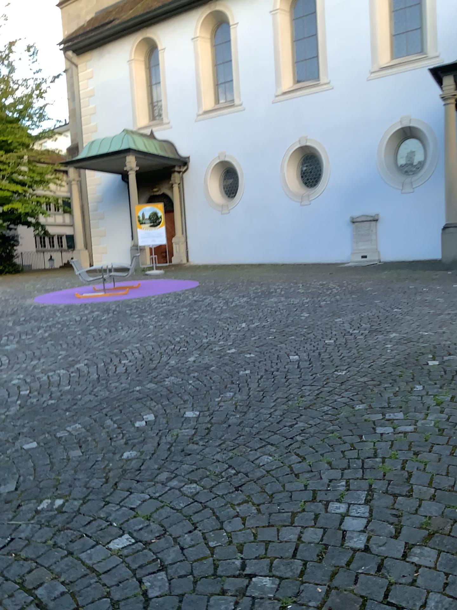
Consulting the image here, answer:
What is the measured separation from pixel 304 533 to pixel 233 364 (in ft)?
8.95

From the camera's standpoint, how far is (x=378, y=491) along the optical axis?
7.32 ft

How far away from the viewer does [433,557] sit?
1.78m

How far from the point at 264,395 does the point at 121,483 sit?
56.2 inches

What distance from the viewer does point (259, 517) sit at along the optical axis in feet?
7.04

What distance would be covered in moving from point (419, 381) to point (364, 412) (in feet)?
2.23

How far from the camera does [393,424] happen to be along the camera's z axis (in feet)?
9.58

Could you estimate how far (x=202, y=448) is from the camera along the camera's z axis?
2932mm

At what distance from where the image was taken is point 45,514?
2359 mm

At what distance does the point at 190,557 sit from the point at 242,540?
0.21m

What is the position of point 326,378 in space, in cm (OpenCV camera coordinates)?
(77, 63, 395)

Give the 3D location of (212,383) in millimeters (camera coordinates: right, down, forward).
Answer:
(-129, 703, 4172)

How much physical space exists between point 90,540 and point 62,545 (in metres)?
0.12

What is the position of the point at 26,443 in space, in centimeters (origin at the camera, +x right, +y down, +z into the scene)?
(-129, 93, 323)

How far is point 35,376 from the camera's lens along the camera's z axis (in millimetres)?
4805

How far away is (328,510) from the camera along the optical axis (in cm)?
213

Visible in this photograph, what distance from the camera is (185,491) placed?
244 cm
